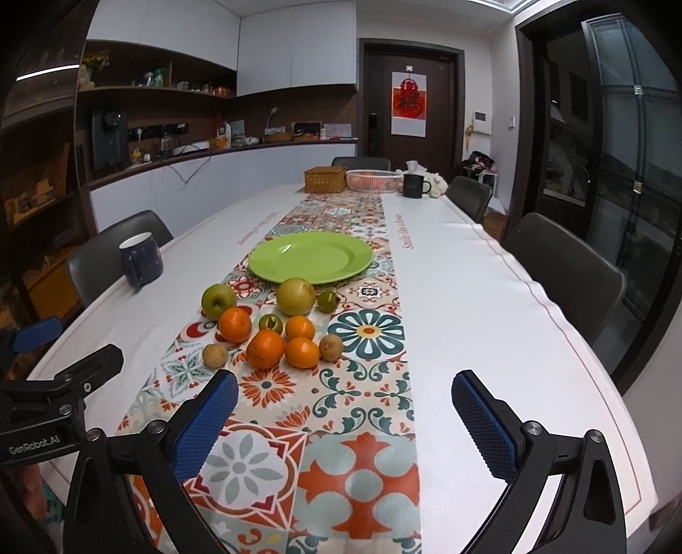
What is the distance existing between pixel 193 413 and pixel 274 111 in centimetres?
254.6

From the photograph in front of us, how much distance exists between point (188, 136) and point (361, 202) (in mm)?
1744

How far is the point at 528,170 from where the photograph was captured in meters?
1.434

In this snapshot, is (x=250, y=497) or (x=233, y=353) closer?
(x=250, y=497)

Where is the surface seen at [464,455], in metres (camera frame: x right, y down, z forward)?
(0.100, 0.135, 0.173)

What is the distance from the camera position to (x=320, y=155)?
6.258ft

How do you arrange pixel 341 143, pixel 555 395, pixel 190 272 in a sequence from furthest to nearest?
pixel 341 143
pixel 190 272
pixel 555 395

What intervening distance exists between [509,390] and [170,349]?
0.398m

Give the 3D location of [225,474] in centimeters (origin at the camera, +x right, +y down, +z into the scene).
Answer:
(-9.5, 14.4, 15.6)

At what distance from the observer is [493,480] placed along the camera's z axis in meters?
0.147

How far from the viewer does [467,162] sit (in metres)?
1.949

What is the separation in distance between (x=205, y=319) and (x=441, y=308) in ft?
1.082

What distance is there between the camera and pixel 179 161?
1.096 meters

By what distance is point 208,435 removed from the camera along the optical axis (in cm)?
7.5

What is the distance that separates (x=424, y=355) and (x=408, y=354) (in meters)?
0.018

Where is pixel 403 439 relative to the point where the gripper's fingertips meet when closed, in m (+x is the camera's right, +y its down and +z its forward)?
(0.048, 0.085, 0.063)

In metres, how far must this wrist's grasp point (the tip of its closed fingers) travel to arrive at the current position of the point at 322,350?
0.137

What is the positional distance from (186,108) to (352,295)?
86.51 inches

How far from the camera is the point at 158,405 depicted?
202mm

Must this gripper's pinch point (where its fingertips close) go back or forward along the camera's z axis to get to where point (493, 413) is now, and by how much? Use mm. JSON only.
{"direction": "back", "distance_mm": 55}

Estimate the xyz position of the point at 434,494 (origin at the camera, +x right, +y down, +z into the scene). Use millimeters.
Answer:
(67, 152, 146)

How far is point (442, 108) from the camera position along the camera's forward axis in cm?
192.8

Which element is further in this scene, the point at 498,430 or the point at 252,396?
the point at 252,396

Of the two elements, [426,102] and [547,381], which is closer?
[547,381]

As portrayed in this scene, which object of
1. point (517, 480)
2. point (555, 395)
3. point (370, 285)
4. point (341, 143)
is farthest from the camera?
point (341, 143)

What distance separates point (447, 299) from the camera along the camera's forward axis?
0.373m

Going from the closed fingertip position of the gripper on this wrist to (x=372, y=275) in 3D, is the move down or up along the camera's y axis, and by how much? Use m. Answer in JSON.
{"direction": "up", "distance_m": 0.066}
